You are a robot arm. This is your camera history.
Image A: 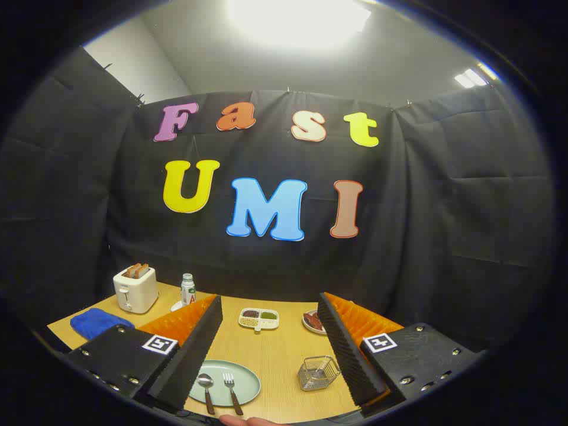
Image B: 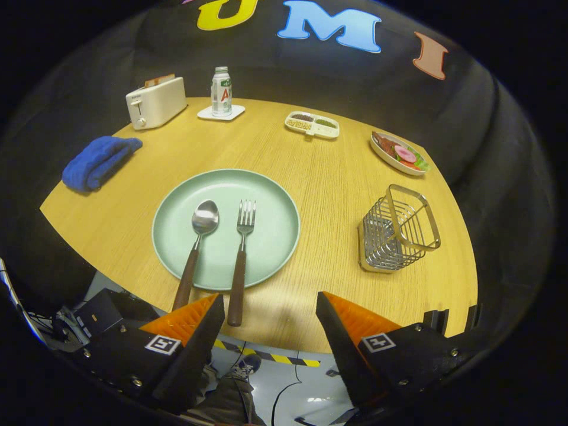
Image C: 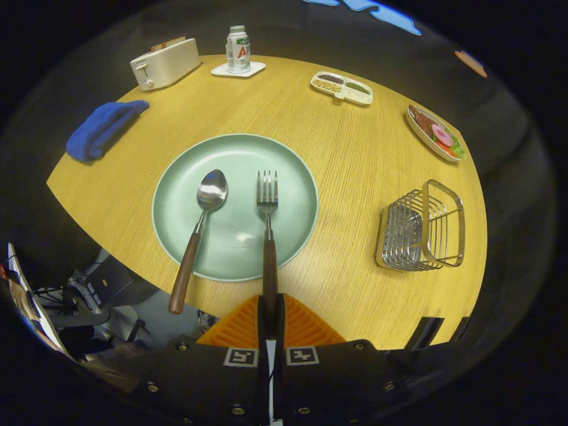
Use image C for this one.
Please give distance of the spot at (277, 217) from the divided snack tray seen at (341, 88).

It comes to 411mm.

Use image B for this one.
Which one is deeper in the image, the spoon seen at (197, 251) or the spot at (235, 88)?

Looks like the spot at (235, 88).

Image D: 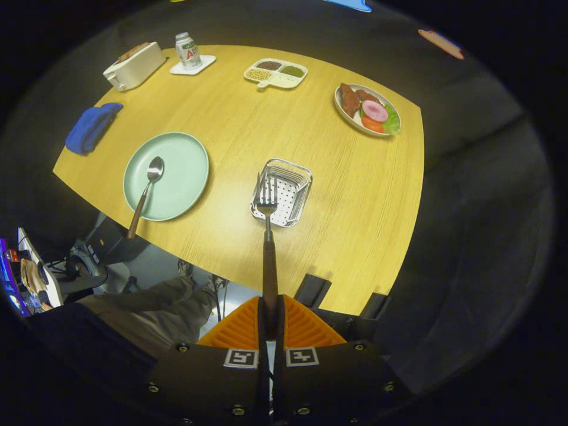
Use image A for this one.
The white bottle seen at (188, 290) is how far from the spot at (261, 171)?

Estimated: 680mm.

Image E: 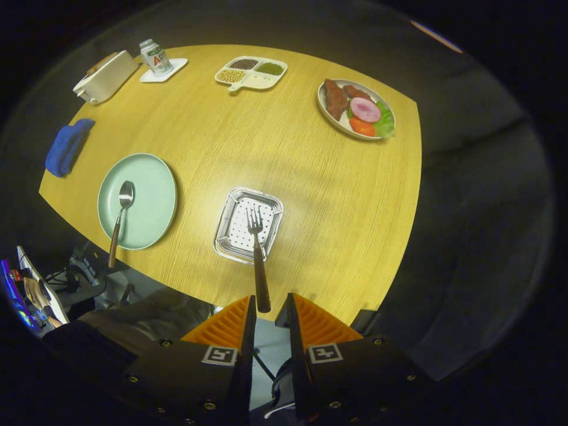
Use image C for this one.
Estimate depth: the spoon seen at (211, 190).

Looks like 235mm.

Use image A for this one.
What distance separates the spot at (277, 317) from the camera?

Looks like 681mm.

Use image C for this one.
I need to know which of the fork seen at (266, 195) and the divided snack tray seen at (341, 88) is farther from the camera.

Looks like the divided snack tray.

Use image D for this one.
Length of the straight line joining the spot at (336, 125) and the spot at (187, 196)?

They're about 381mm apart.

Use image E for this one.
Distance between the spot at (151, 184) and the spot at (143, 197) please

34mm

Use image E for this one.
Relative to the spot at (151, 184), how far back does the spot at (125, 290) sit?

About 666mm.

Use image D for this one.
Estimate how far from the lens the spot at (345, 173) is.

Approximately 392mm.

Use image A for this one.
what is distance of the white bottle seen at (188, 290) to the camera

Close to 606mm.

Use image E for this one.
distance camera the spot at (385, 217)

363mm or so.

